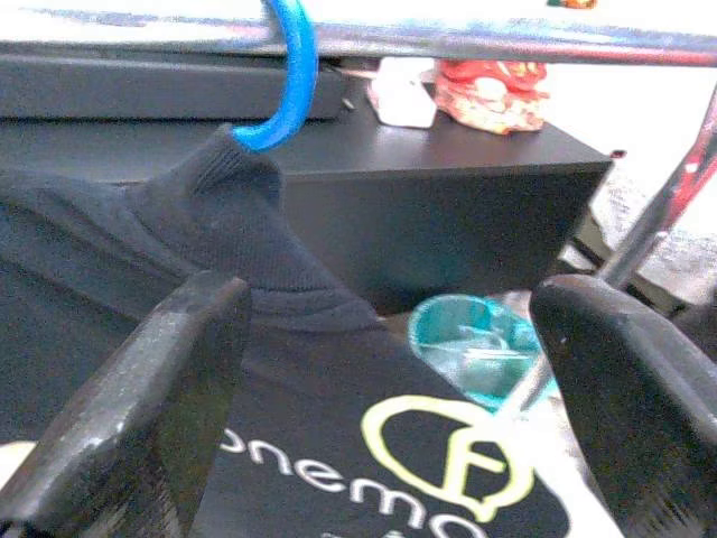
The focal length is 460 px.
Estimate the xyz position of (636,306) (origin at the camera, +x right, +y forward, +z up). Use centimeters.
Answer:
(4.7, 7.7, -0.7)

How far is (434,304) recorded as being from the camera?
890 mm

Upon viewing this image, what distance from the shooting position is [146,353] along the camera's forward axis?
0.065 metres

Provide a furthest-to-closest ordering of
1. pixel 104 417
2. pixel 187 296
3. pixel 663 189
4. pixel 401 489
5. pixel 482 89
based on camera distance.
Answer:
pixel 482 89, pixel 663 189, pixel 401 489, pixel 187 296, pixel 104 417

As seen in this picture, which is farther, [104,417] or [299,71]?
[299,71]

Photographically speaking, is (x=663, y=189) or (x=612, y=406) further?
(x=663, y=189)

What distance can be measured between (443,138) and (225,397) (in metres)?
0.807

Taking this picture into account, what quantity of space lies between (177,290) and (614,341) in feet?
0.246

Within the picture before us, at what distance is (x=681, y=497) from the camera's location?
0.195 ft

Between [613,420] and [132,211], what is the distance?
134 mm

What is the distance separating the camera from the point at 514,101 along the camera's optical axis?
2.914ft

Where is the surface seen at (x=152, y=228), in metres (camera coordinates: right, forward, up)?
(-0.062, 0.136, 0.012)

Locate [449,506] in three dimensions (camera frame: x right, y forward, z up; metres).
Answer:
(0.035, 0.180, -0.095)

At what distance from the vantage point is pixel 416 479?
0.604ft

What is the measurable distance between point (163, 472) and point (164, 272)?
3.10 inches

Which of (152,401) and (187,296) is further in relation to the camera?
(187,296)

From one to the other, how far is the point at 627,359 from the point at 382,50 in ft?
0.436

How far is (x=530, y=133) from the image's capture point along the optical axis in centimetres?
90.9

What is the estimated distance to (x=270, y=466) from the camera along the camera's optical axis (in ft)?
0.627

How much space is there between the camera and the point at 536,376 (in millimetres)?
587

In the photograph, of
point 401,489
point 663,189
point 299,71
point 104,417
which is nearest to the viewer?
point 104,417

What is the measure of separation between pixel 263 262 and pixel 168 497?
8.0cm

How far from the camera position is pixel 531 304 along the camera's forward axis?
106 mm
